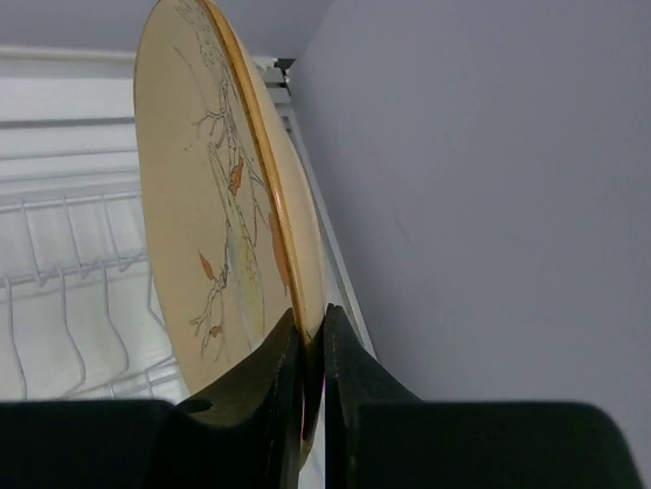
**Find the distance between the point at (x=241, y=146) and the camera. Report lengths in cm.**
Approximately 18 cm

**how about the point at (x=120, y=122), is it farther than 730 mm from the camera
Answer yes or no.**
No

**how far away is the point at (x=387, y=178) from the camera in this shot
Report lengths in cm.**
Approximately 48 cm

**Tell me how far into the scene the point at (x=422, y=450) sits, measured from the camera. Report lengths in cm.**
Approximately 3 cm

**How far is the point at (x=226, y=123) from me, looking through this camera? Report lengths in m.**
Approximately 0.18 m

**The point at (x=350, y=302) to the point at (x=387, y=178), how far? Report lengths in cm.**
Approximately 15 cm

